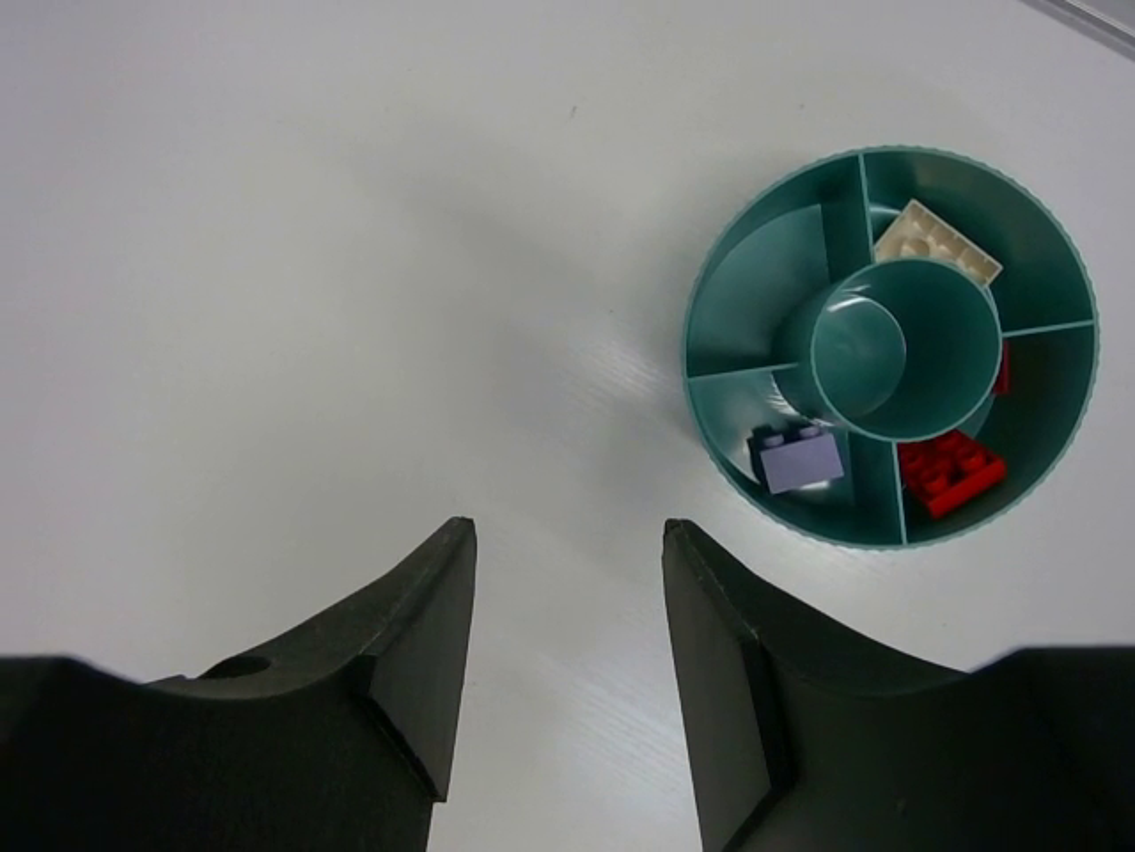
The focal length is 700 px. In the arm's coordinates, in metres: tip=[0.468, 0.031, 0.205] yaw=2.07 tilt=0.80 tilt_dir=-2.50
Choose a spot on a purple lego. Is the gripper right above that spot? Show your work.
Purple lego: pixel (802, 460)
Where the gripper would land: (629, 449)
Offset right in the image ≈ 0.077 m
Offset up in the image ≈ 0.000 m
Image right, in the arm's axes = (cos(yaw), sin(yaw)) = (cos(2.07), sin(2.07)) = (-0.479, 0.878)
Image up, in the arm's axes = (-sin(yaw), cos(yaw)) = (-0.878, -0.479)
Move = offset right * image right + offset up * image up = 0.077 * (-0.479, 0.878) + 0.000 * (-0.878, -0.479) = (-0.037, 0.068) m
Target = tip + move = (0.468, 0.031) + (-0.037, 0.068) = (0.431, 0.099) m
Distance to move = sqrt((-0.037)^2 + 0.068^2) = 0.077 m
Lined up (within 0.02 m)? 0.077 >= 0.02, so no
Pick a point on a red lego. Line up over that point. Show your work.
Red lego: pixel (947, 469)
Where the gripper would land: (629, 449)
Offset right in the image ≈ 0.129 m
Offset up in the image ≈ 0.000 m
Image right, in the arm's axes = (cos(yaw), sin(yaw)) = (cos(2.07), sin(2.07)) = (-0.479, 0.878)
Image up, in the arm's axes = (-sin(yaw), cos(yaw)) = (-0.878, -0.479)
Move = offset right * image right + offset up * image up = 0.129 * (-0.479, 0.878) + 0.000 * (-0.878, -0.479) = (-0.062, 0.113) m
Target = tip + move = (0.468, 0.031) + (-0.062, 0.113) = (0.406, 0.144) m
Distance to move = sqrt((-0.062)^2 + 0.113^2) = 0.129 m
Lined up before the move (within 0.02 m)? 0.129 >= 0.02, so no
